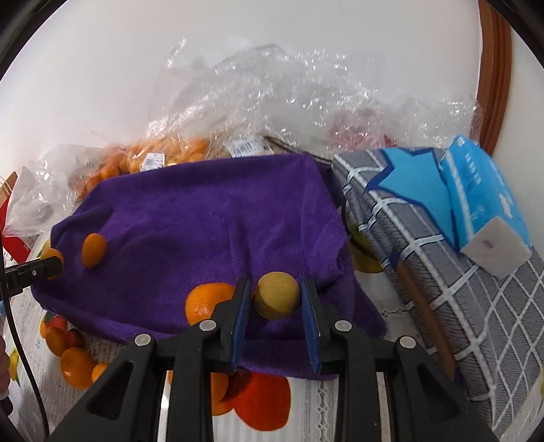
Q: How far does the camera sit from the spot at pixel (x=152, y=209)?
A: 0.249 m
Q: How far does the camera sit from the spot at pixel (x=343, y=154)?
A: 0.203 m
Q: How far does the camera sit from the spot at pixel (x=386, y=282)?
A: 0.161 m
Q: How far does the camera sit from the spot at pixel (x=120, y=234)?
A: 0.221 m
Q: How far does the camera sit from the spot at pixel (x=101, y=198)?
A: 0.253 m
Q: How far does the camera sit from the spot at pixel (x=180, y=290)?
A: 0.169 m
